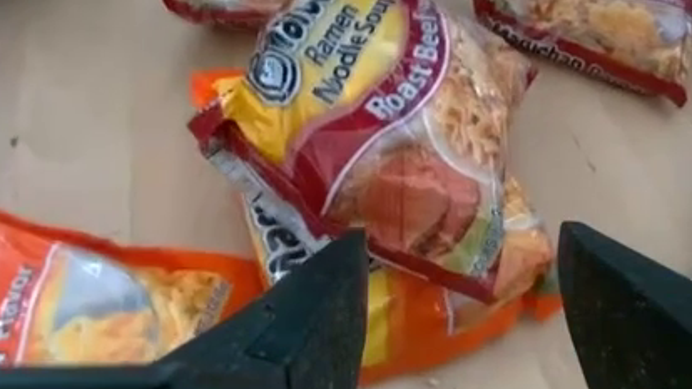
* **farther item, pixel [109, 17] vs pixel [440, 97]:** Pixel [109, 17].
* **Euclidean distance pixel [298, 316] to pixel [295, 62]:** 13 cm.
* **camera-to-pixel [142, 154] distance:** 24 cm.
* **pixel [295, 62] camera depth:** 18 cm.
